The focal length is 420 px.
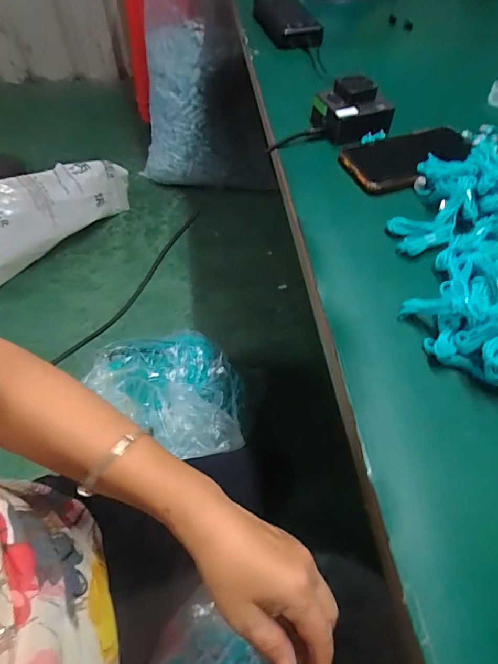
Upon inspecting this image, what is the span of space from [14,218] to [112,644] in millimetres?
1270

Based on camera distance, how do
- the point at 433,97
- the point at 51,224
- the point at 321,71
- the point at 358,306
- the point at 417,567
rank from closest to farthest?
the point at 417,567 < the point at 358,306 < the point at 321,71 < the point at 433,97 < the point at 51,224

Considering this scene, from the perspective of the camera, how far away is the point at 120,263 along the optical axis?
1485mm

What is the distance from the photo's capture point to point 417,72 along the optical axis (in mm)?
977

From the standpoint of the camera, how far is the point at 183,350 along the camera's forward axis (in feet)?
3.297

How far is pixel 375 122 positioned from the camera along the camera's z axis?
49.8 centimetres

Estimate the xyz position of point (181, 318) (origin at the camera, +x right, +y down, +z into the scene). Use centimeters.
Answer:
(-20.9, -4.3, 129.1)

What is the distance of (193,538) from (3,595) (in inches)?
4.40

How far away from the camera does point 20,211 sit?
129.3 centimetres

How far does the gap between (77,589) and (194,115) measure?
1.418 metres

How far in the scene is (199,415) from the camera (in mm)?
856

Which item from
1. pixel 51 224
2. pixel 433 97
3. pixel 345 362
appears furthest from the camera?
pixel 51 224

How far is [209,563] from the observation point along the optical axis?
27.9 centimetres

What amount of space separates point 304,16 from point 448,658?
0.924m

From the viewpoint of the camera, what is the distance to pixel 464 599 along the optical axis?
0.844 feet

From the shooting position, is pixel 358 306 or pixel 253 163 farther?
pixel 253 163

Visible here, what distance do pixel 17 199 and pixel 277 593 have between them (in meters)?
1.388

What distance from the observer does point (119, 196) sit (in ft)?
5.140

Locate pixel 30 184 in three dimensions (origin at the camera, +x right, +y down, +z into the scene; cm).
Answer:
(-69.3, -46.9, 133.1)

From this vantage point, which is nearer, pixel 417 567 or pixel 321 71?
pixel 417 567

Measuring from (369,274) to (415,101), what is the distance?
34.22 inches

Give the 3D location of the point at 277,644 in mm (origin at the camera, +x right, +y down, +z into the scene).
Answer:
(19, 206, 277)

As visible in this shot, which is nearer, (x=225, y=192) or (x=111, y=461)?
(x=111, y=461)
